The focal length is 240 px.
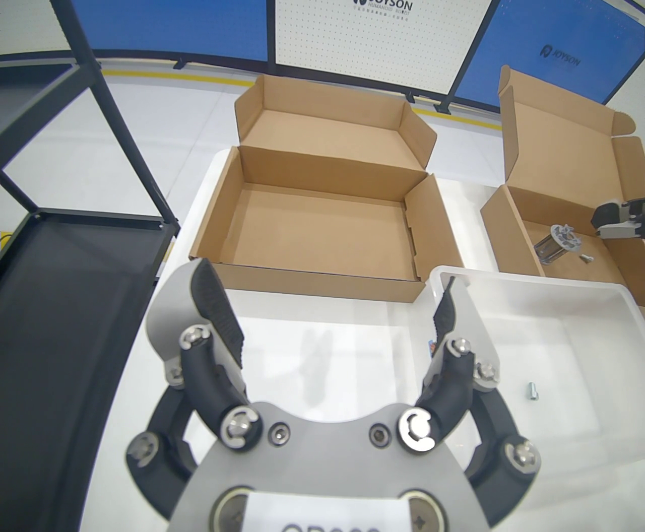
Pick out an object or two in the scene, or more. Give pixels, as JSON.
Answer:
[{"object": "tiny screw", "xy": [584, 257]}]

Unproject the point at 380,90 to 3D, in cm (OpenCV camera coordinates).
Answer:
(45.7, -132.7, 175.0)

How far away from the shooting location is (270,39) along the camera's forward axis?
59.89 inches

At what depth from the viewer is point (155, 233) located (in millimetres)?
562

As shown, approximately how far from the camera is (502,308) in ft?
1.08

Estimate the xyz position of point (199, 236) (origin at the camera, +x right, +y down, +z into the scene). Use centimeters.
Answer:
(-13.3, -3.6, 26.5)

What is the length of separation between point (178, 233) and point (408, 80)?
1.97 m

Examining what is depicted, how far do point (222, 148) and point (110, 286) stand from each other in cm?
103.4

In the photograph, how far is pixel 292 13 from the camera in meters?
1.41

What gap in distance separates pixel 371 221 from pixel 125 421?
16.26 inches

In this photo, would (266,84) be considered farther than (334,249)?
Yes

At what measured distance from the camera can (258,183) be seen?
16.03 inches

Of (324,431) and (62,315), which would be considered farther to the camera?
(62,315)

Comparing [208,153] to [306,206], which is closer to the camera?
[306,206]

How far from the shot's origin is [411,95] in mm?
1780

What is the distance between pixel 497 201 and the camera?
417 millimetres

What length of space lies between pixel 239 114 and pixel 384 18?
1752 millimetres

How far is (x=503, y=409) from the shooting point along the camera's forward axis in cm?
7.4
